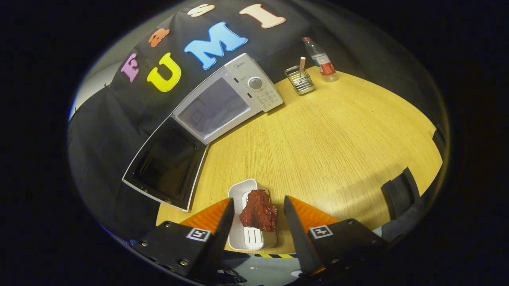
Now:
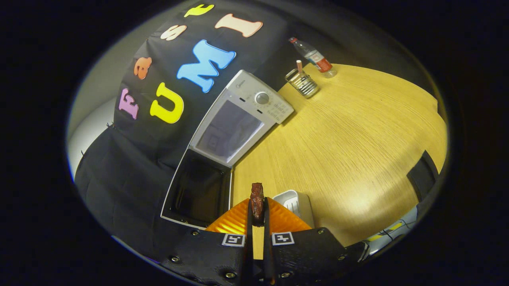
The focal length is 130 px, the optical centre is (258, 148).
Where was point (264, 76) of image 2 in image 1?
[266, 66]
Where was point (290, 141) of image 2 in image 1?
[270, 130]
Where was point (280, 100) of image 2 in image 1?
[272, 89]
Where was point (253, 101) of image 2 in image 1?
[246, 83]
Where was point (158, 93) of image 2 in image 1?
[161, 62]
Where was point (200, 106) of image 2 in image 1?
[195, 80]
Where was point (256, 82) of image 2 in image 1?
[254, 67]
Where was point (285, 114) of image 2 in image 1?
[273, 104]
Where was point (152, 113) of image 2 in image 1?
[148, 78]
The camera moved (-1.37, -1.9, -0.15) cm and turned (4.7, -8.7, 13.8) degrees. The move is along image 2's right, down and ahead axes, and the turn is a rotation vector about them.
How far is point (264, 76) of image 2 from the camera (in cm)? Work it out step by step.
Same point in image 1: (266, 66)
Lens distortion: too large to triangulate
Estimated depth: about 59.5 cm
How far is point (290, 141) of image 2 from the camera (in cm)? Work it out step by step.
Same point in image 1: (270, 130)
Lens distortion: small
Without the rotation = (270, 130) rotated by (-4.7, 8.7, -13.8) degrees = (286, 136)
Shift in y = 136 - 141 = -5 px, too small to triangulate
Estimated depth: about 37.5 cm
